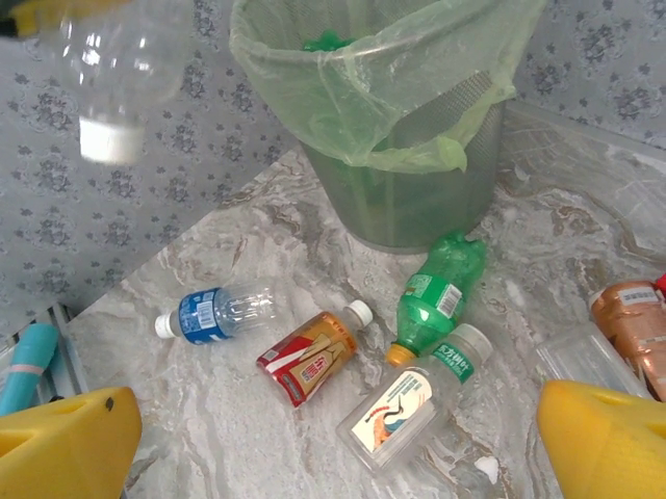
Which way do you tap the copper-brown bottle at pixel 630,309, right or left in this view, to open the gap between it and the green bottle at pixel 431,304?
[1] left
[2] right
[2]
Trimming the picture from its left side, which would disappear sooner: the copper-brown bottle at pixel 630,309 or the green bottle at pixel 431,304?
[1] the copper-brown bottle
[2] the green bottle
[2]
